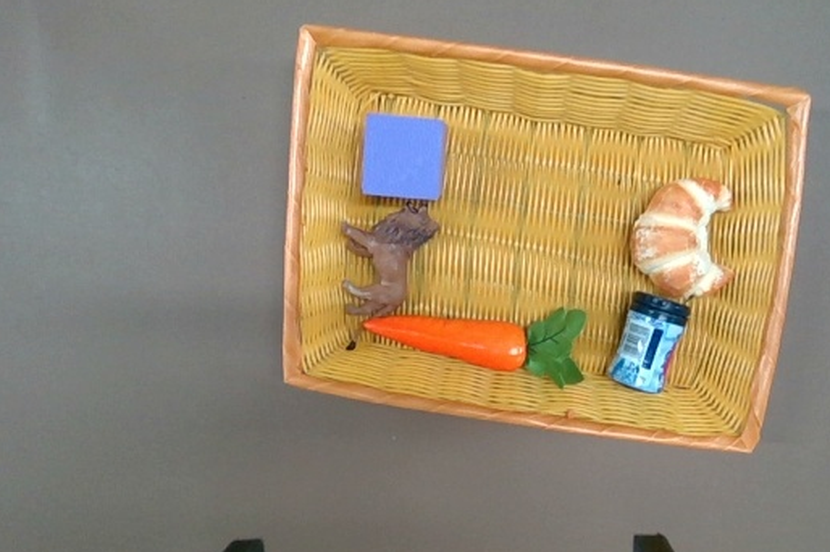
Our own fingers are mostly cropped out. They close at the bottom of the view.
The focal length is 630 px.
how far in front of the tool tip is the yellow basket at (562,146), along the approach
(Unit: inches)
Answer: 15.5
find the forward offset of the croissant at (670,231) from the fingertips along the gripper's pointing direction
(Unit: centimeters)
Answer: 34.7
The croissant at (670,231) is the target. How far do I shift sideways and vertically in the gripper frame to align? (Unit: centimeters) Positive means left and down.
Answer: -15.6, -9.0
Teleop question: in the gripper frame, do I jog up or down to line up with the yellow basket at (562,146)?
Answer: up
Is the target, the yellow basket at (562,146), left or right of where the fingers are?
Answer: right
